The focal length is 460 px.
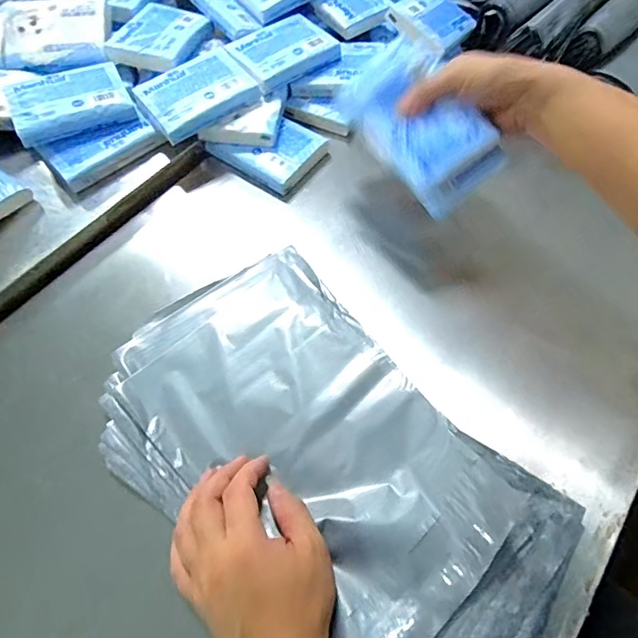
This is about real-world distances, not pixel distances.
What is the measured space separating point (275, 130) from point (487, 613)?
492 mm

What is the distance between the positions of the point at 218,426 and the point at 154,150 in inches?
12.33

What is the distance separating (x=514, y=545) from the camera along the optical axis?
13.61 inches

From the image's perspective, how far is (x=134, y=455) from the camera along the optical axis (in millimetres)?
393

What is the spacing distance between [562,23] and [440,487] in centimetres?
55.1

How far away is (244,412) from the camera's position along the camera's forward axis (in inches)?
16.15

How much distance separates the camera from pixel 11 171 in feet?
1.611

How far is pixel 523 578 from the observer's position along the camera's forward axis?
34.0 cm

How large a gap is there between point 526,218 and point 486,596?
353 mm

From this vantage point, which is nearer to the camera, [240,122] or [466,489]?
[466,489]

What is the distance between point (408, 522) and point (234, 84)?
1.520ft

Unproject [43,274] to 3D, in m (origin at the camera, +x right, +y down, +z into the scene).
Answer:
(-0.273, -0.046, 0.475)

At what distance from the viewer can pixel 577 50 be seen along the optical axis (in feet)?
1.724

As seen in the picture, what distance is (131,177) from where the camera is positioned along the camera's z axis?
50.8cm

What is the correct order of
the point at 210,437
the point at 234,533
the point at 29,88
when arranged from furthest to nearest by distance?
the point at 29,88 > the point at 210,437 > the point at 234,533

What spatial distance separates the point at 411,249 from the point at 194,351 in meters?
0.263

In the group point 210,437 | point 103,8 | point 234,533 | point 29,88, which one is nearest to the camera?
point 234,533

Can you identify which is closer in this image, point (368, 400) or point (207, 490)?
point (207, 490)

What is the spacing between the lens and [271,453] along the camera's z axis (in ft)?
1.283

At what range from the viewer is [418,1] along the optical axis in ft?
1.832

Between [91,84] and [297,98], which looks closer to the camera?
[91,84]

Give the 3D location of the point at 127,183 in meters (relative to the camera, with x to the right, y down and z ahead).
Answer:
(-0.207, -0.148, 0.506)

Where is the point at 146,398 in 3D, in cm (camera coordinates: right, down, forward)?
(-14.5, 6.6, 40.7)
